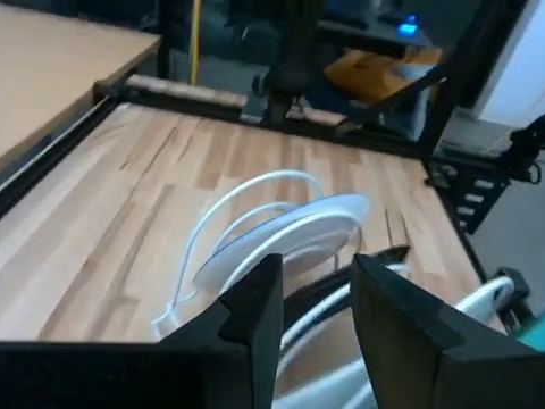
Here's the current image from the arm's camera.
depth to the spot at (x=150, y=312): 0.43 metres
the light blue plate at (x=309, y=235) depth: 0.35 metres
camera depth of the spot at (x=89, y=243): 0.50 metres
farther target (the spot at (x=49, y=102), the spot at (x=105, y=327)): The spot at (x=49, y=102)
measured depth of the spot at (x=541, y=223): 2.51 metres
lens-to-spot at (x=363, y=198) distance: 0.37 metres
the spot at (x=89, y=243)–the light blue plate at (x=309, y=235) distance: 0.32 metres
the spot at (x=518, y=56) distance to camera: 3.48 metres
